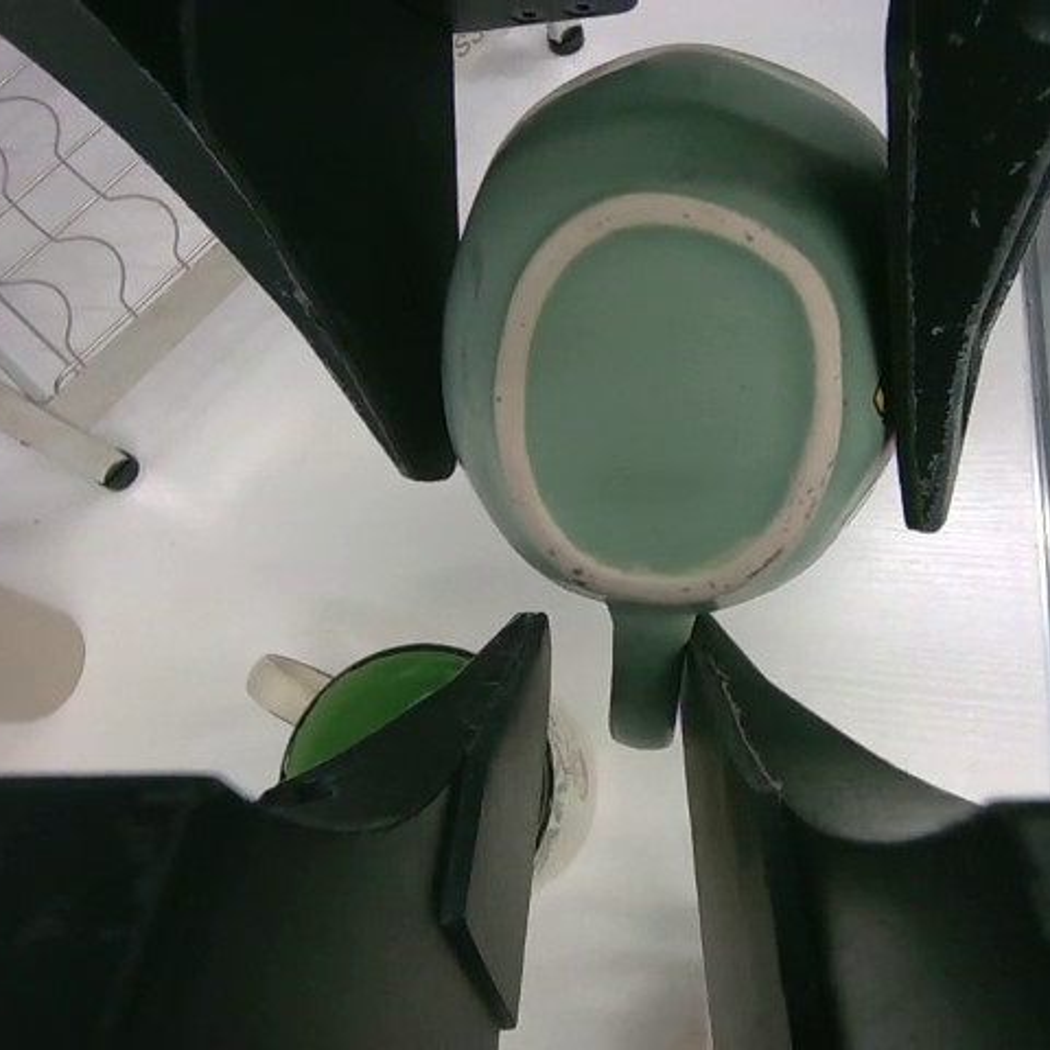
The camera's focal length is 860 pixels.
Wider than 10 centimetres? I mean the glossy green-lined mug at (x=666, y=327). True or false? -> false
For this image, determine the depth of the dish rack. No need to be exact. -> approx. 48 centimetres
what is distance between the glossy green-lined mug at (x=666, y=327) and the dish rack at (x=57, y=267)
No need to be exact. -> approx. 51 centimetres
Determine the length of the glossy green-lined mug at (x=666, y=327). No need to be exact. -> approx. 10 centimetres
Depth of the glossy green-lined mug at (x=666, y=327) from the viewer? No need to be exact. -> approx. 10 centimetres
